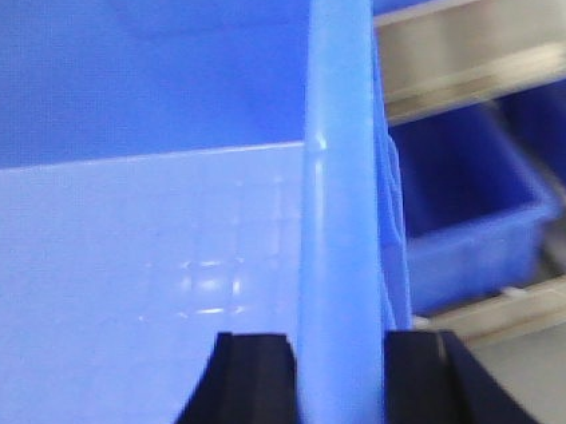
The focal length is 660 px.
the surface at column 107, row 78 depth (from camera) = 30.0 cm
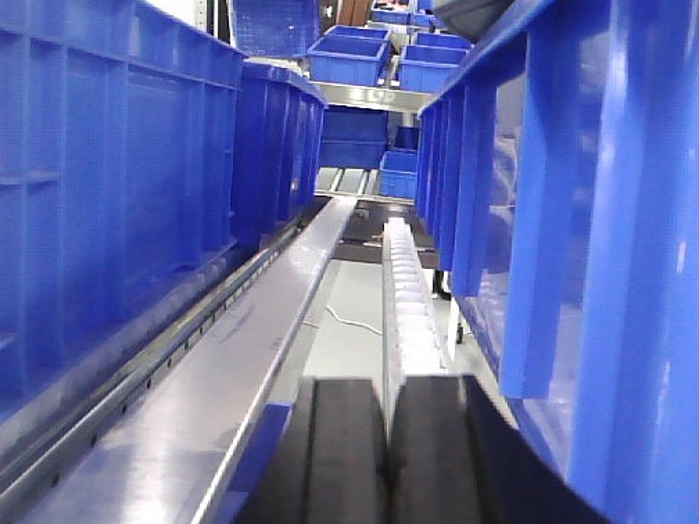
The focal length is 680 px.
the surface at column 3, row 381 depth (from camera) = 25.6 cm
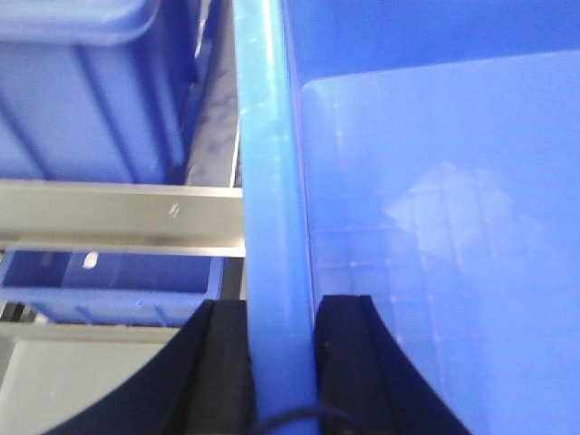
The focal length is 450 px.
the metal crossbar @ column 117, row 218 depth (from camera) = 40.1 cm
